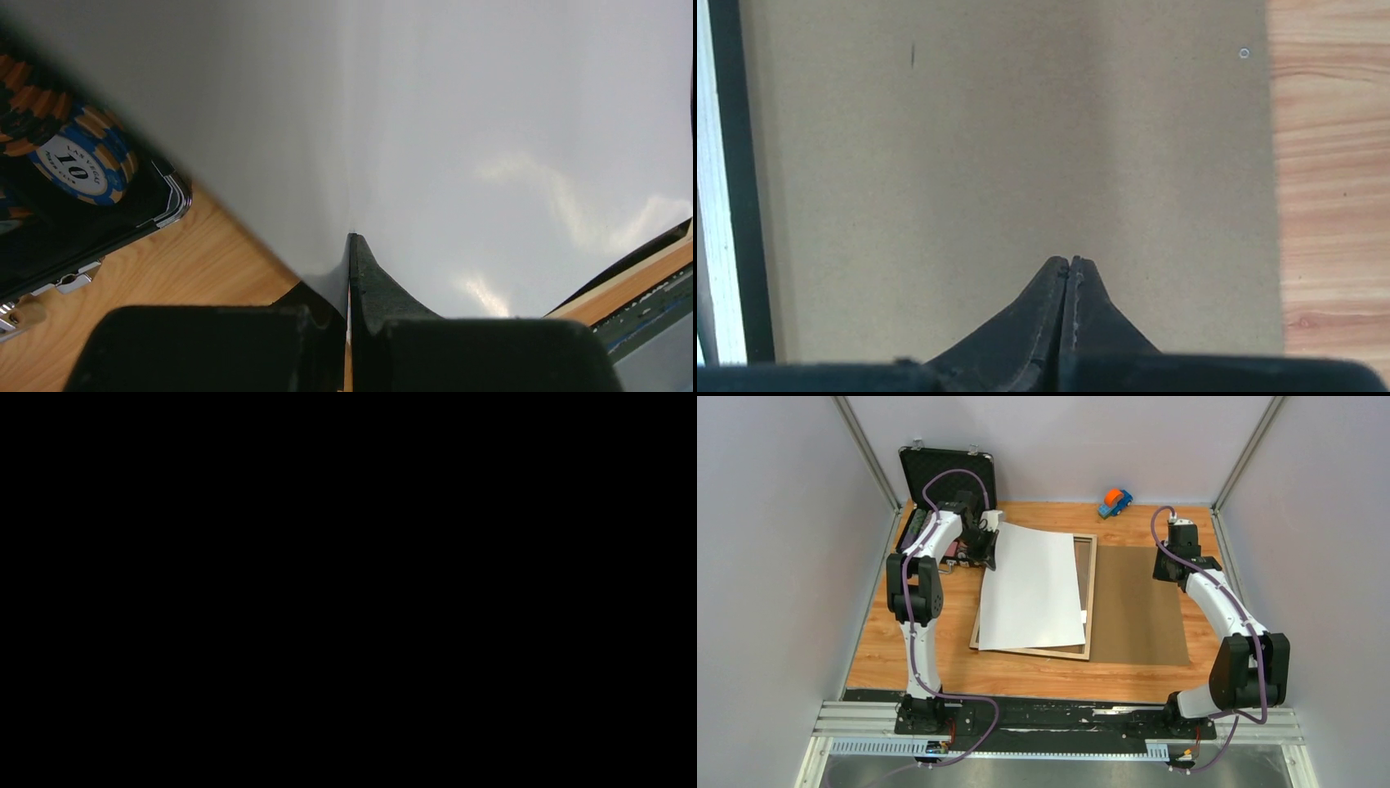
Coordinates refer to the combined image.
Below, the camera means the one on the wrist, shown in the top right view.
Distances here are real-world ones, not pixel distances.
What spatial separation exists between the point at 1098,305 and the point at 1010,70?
17.9cm

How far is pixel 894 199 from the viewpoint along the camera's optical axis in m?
0.276

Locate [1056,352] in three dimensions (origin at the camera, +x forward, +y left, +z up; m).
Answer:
(0.083, -0.002, -0.024)

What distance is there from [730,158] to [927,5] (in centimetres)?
11.9

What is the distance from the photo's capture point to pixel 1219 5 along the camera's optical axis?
0.803ft

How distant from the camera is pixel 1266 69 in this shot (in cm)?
24.5

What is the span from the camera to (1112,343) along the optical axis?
0.275 feet

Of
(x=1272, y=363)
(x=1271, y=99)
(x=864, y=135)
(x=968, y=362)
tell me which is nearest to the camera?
(x=1272, y=363)

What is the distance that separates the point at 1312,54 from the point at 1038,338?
0.728ft

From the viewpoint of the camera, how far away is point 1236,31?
245 mm

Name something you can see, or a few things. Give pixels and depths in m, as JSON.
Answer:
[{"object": "board", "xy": [998, 97], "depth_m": 0.263}, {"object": "frame rail", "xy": [710, 159], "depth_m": 0.263}]

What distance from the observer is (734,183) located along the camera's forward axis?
269mm

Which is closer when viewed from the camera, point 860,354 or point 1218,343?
point 1218,343

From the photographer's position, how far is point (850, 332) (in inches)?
11.32

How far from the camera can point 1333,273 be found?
255 mm

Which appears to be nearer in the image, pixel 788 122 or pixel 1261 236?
pixel 1261 236

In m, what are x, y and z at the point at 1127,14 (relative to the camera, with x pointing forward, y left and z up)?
(0.251, -0.040, 0.085)

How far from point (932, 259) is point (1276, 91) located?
189 millimetres
